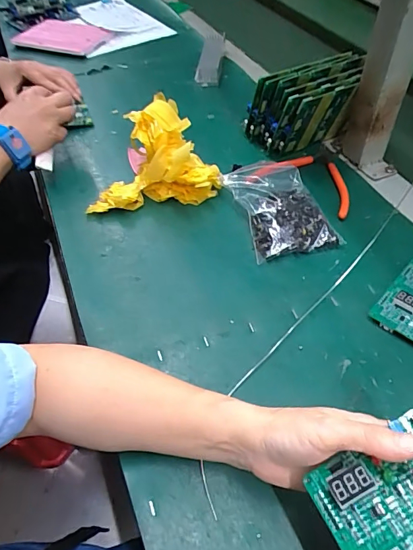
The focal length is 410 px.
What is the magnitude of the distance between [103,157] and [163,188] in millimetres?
134

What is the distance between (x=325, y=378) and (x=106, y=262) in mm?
261

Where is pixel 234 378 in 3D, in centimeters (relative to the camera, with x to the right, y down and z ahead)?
(2.5, 9.2, 36.9)

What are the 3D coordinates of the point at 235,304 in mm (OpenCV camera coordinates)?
(30, 30, 419)

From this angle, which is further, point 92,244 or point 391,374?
point 92,244

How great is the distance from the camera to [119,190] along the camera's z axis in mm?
512

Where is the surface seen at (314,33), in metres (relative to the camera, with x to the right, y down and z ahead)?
(0.294, -0.660, 1.124)

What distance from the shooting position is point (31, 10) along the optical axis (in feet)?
2.903

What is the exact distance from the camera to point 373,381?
1.185 ft

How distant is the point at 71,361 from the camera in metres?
0.323

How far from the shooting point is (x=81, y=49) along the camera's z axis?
2.592ft

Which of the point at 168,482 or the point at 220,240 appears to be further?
the point at 220,240

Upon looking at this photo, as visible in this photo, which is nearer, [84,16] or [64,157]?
[64,157]

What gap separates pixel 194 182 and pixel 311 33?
0.873 meters

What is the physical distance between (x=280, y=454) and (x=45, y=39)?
88.2cm

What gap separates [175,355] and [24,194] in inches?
23.17

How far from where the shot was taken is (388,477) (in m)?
0.236

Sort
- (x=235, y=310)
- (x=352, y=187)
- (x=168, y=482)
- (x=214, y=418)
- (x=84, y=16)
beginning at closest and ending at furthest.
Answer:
(x=214, y=418) < (x=168, y=482) < (x=235, y=310) < (x=352, y=187) < (x=84, y=16)

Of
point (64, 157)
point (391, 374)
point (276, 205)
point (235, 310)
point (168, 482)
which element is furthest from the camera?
point (64, 157)

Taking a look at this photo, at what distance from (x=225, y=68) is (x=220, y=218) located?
376 mm

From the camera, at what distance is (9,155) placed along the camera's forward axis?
494 mm

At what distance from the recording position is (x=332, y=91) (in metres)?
0.504

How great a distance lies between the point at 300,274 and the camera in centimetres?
44.3
